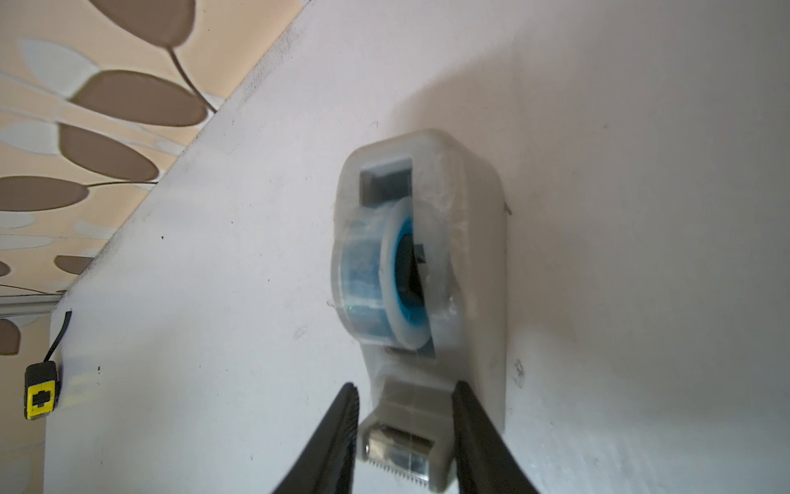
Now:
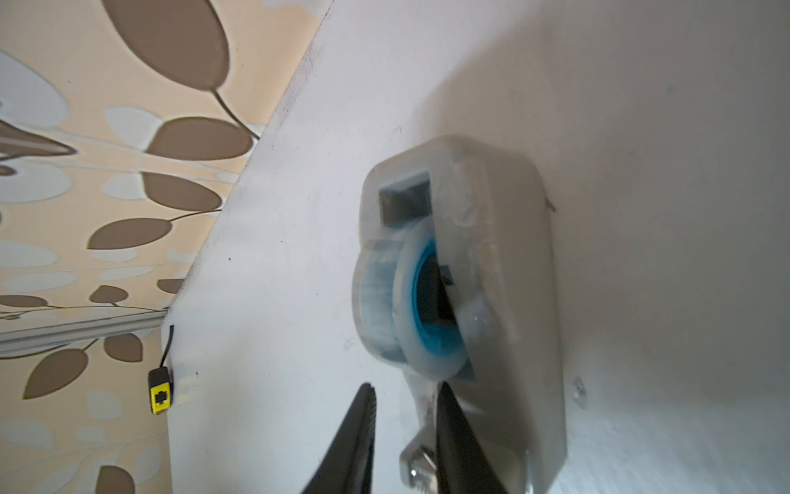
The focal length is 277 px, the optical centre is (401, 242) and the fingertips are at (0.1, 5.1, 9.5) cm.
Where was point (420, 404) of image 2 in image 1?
[378, 383]
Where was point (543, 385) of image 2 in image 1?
[490, 365]
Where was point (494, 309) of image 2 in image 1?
[460, 286]
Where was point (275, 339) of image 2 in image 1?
[211, 328]
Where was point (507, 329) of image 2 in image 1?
[468, 306]
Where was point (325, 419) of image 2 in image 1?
[264, 413]
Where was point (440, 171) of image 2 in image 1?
[422, 159]
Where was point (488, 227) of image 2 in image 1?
[462, 212]
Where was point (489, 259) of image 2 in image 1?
[460, 240]
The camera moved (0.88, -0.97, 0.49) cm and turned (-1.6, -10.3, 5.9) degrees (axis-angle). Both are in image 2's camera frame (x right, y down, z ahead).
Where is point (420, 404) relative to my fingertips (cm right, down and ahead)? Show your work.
Match in image 1: (378, 383)
Lens distortion: small
Corrected for the turn = (378, 383) rotated by (1.6, 10.3, -5.9) degrees = (442, 373)
Shift in y = 373 − 404 = -31 px
Pixels from centre = 373 − 242 = 131 px
Depth = (focal length × move down − pixels from centre × move ahead) ÷ shift = (277 × (-0.97) − 131 × 0.49) ÷ (-31) = (-268.69 − 64.19) ÷ (-31) = -332.88 ÷ (-31) = 10.7 cm
Right of the camera ≈ 0.7 cm
Down from the camera ≈ 5.9 cm
From the fingertips = (right, down, depth) − fingertips = (0.7, 5.9, 10.7) − (0.1, 5.1, 9.5) = (0.6, 0.8, 1.2) cm
Between the fingers? maybe
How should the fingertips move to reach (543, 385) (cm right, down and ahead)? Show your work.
Match in image 1: (490, 365)
Lens distortion: small
Corrected for the turn = (490, 365) rotated by (1.6, 10.3, -5.9) degrees = (561, 352)
Shift in y = 352 − 385 = -33 px
Pixels from centre = 352 − 242 = 110 px
Depth = (focal length × move down − pixels from centre × move ahead) ÷ shift = (277 × (-0.97) − 110 × 0.49) ÷ (-33) = (-268.69 − 53.9) ÷ (-33) = -322.59 ÷ (-33) = 9.8 cm
Right of the camera ≈ 5.0 cm
Down from the camera ≈ 4.8 cm
From the fingertips = (right, down, depth) − fingertips = (5.0, 4.8, 9.8) − (0.1, 5.1, 9.5) = (4.9, -0.3, 0.3) cm
Between the fingers? maybe
